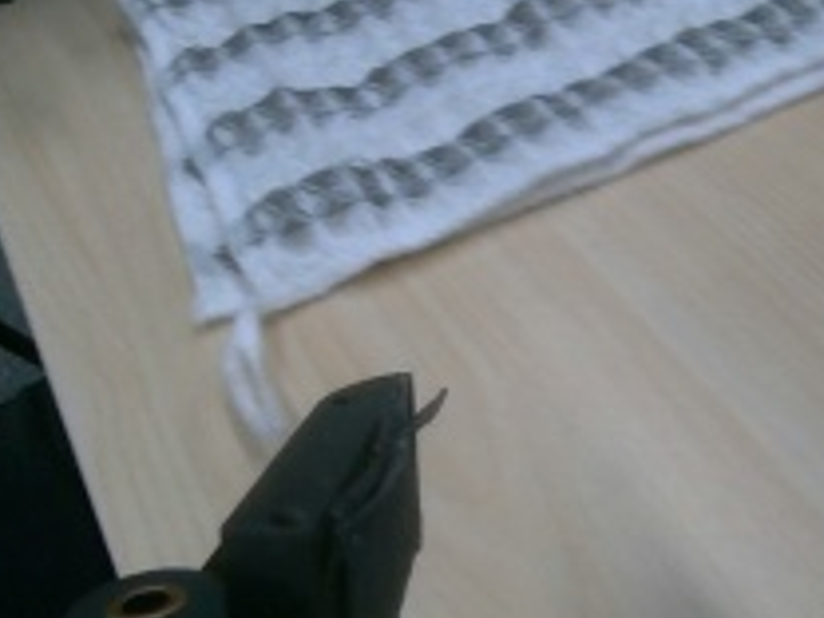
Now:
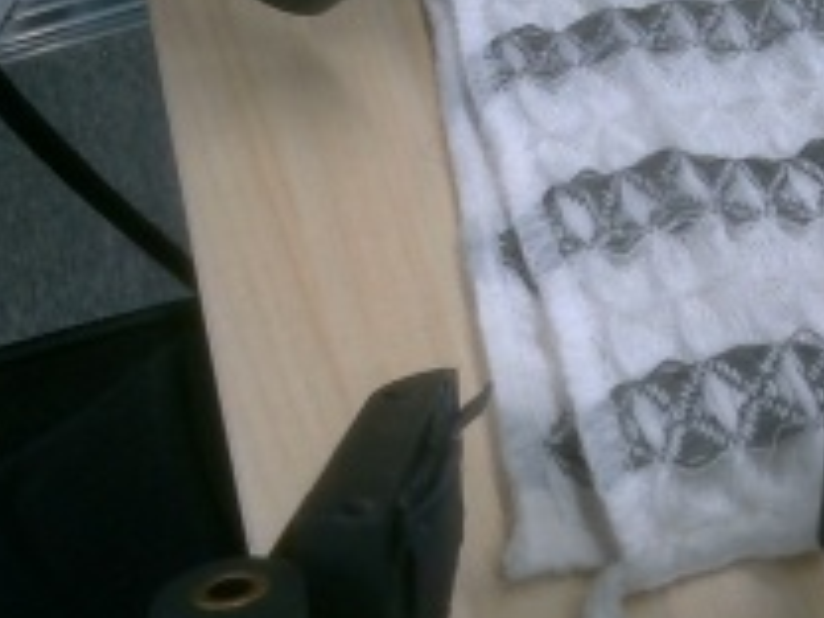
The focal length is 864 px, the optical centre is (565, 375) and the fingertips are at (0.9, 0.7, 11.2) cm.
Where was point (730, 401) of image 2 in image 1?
[312, 200]
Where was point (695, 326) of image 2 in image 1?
[292, 171]
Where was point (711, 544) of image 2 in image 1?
[313, 280]
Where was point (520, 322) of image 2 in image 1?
[196, 199]
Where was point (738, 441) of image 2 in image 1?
[316, 217]
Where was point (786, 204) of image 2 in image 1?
[354, 104]
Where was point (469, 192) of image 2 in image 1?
[165, 144]
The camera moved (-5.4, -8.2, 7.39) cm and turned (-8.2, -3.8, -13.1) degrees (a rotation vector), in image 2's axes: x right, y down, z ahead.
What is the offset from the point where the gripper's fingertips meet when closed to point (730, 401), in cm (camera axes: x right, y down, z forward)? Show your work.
Match in image 1: (312, 200)
Lens distortion: small
With the camera's turn undone = (312, 200) rotated by (8.2, 3.8, 13.1) degrees = (424, 23)
Shift in y = 23 − 401 = -378 px
Pixels from centre = 23 − 375 = -352 px
Depth = (focal length × move down − pixels from centre × move ahead) / shift = (864 × (-8.2) − (-352) × 7.39) / (-378) = (-7084.8 − (-2601.28)) / (-378) = -4483.52 / (-378) = 11.9 cm
Right of the camera = (x − centre x) × depth / focal length = (730 − 565) × 11.9 / 864 = 2.3 cm
Down from the camera = (y − centre y) × depth / focal length = (401 − 375) × 11.9 / 864 = 0.4 cm
From the fingertips = (right, down, depth) − fingertips = (2.3, 0.4, 11.9) − (0.9, 0.7, 11.2) = (1.4, -0.3, 0.7) cm
Between the fingers? maybe
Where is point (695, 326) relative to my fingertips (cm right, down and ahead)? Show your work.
Match in image 1: (292, 171)
Lens distortion: small
With the camera's turn undone = (292, 171) rotated by (8.2, 3.8, 13.1) degrees = (410, -12)
Shift in y = -12 − 326 = -338 px
Pixels from centre = -12 − 375 = -387 px
Depth = (focal length × move down − pixels from centre × move ahead) / shift = (864 × (-8.2) − (-387) × 7.39) / (-338) = (-7084.8 − (-2859.93)) / (-338) = -4224.87 / (-338) = 12.5 cm
Right of the camera = (x − centre x) × depth / focal length = (695 − 565) × 12.5 / 864 = 1.9 cm
Down from the camera = (y − centre y) × depth / focal length = (326 − 375) × 12.5 / 864 = -0.7 cm
From the fingertips = (right, down, depth) − fingertips = (1.9, -0.7, 12.5) − (0.9, 0.7, 11.2) = (1.0, -1.4, 1.3) cm
Between the fingers? no
